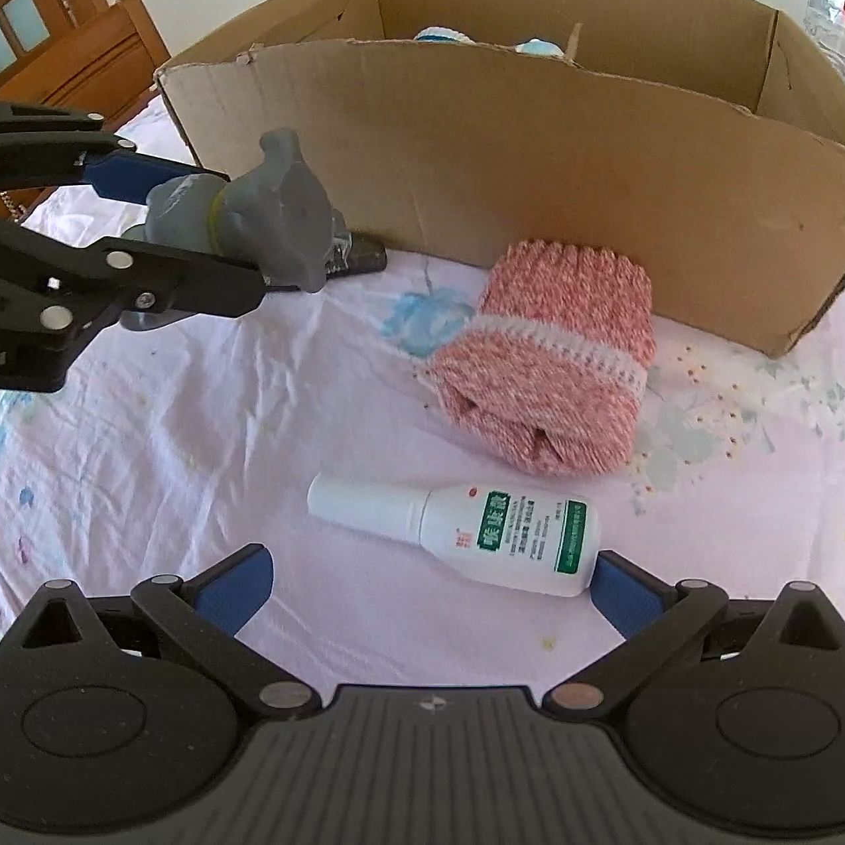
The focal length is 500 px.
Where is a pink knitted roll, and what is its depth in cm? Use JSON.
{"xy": [550, 361], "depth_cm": 14.5}
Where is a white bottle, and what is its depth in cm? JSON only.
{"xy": [521, 538], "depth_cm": 14.0}
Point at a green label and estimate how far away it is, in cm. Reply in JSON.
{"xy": [569, 556], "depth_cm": 13.6}
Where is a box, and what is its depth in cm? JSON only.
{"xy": [702, 142], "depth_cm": 10.7}
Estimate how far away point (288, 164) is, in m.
0.120
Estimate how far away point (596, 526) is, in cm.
14.1
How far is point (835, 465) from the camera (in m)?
0.151
